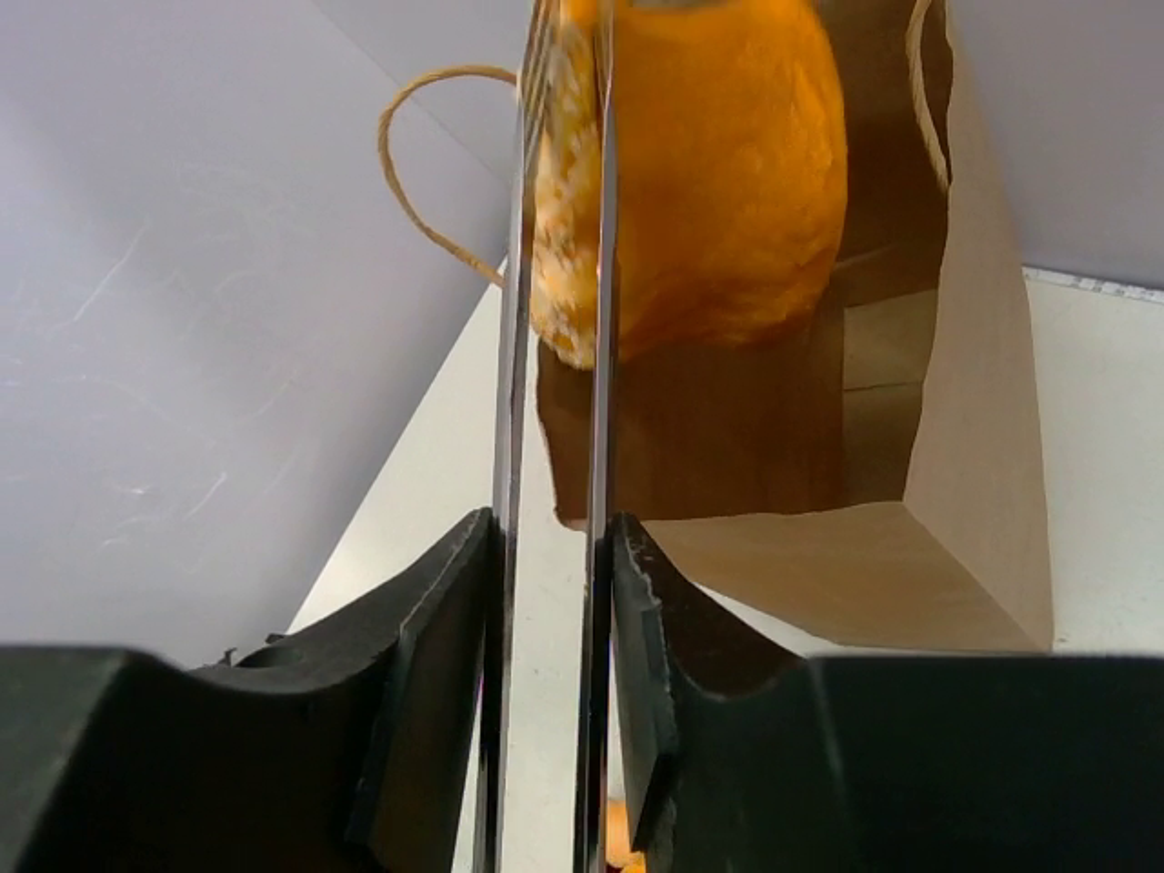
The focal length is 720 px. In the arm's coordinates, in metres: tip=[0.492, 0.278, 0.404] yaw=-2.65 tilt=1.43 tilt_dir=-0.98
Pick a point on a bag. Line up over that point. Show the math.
Bag: pixel (946, 528)
Spot straight below the gripper: (935, 736)
Error right in the image ≈ 0.062 m
Error up in the image ≈ 0.023 m
Image right, in the arm's axes = (cos(yaw), sin(yaw)) = (cos(-2.65), sin(-2.65)) = (-0.882, -0.472)
Image up, in the arm's axes = (-sin(yaw), cos(yaw)) = (0.472, -0.882)
Move = error right × image right + error up × image up = 0.062 × (-0.882, -0.472) + 0.023 × (0.472, -0.882) = (-0.044, -0.050) m
Goal = tip + move = (0.492, 0.278) + (-0.044, -0.050) = (0.448, 0.228) m
Length of the move = √((-0.044)² + (-0.050)²) = 0.067 m
Already lined up (within 0.02 m)? 0.067 ≥ 0.02, so no
